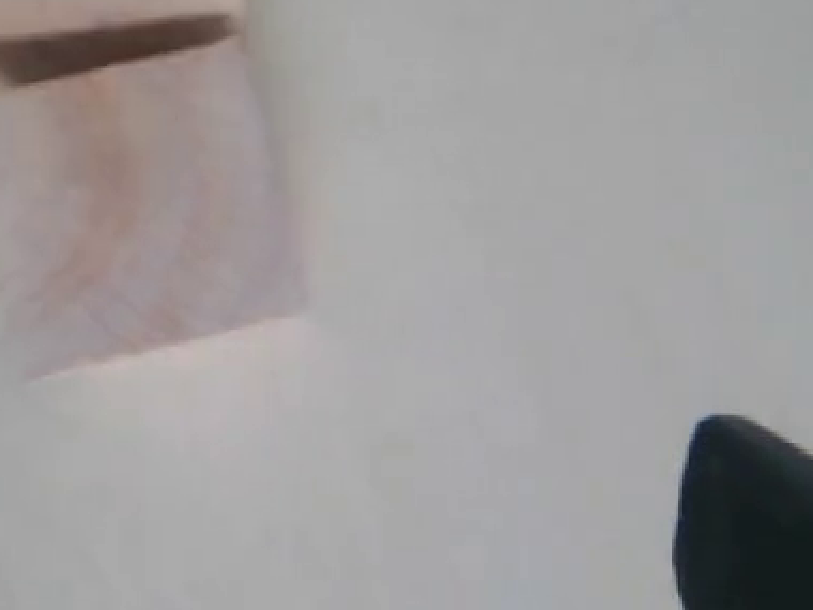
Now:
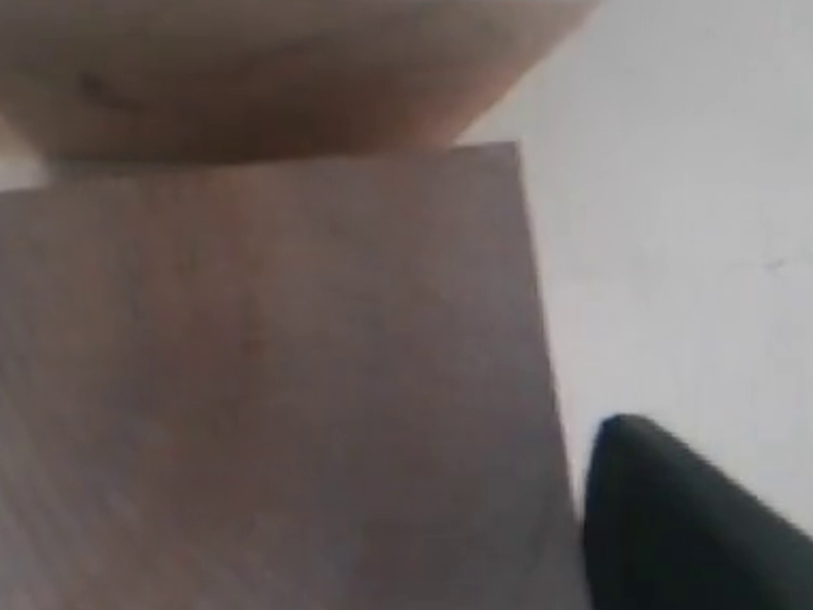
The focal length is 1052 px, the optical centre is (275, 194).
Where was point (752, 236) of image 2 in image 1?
[449, 102]
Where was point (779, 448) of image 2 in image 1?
[475, 222]
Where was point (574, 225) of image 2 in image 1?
[344, 109]
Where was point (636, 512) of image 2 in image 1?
on the gripper
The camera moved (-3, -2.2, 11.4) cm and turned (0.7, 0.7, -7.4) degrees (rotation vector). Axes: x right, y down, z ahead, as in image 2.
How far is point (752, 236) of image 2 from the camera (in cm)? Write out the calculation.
Same point in image 1: (449, 102)
Lens distortion: small
With the camera's turn undone = (449, 102) rotated by (-0.7, -0.7, 7.4) degrees = (445, 137)
Shift in x = 445 - 752 = -307 px
Pixels from centre = 445 - 275 = 170 px
Depth = (focal length * move right - pixels from centre * move ahead) / shift = (1052 * (-3) - 170 * 11.4) / (-307) = (-3156 - 1938) / (-307) = -5094 / (-307) = 16.6 cm
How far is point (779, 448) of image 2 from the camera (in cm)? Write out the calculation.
Same point in image 1: (475, 222)
Lens distortion: small
With the camera's turn undone = (475, 222) rotated by (-0.7, -0.7, 7.4) degrees = (456, 259)
Shift in x = 456 - 779 = -323 px
Pixels from centre = 456 - 275 = 181 px
Depth = (focal length * move right - pixels from centre * move ahead) / shift = (1052 * (-3) - 181 * 11.4) / (-323) = (-3156 - 2063.4) / (-323) = -5219.4 / (-323) = 16.2 cm
